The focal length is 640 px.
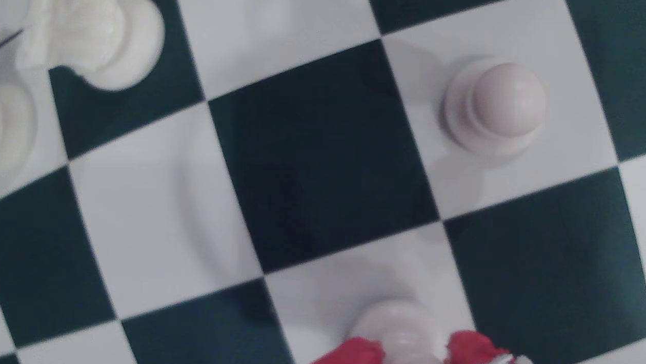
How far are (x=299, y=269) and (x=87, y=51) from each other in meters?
0.061

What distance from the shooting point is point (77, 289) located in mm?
133

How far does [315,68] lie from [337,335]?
0.053 metres

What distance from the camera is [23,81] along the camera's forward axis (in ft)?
0.436

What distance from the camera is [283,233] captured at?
4.89 inches

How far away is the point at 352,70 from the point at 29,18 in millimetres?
64

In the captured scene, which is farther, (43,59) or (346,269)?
(346,269)

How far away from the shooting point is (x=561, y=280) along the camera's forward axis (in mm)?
116

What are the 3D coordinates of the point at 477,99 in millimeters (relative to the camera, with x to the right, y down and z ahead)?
(22, -12, 90)

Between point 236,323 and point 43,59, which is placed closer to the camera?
point 43,59

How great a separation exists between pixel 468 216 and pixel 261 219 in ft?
0.132

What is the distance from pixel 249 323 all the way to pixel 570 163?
0.071 m

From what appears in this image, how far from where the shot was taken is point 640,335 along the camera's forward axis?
0.374ft

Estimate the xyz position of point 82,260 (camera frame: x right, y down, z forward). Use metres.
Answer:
(-0.055, 0.017, 0.132)

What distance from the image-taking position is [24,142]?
130 millimetres

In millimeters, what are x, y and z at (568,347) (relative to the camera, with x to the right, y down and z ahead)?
(49, 33, 117)

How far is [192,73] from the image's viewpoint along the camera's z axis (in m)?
0.126

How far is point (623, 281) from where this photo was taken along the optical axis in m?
0.114

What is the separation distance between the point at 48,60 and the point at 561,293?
0.105m

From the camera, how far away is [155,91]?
12.7cm
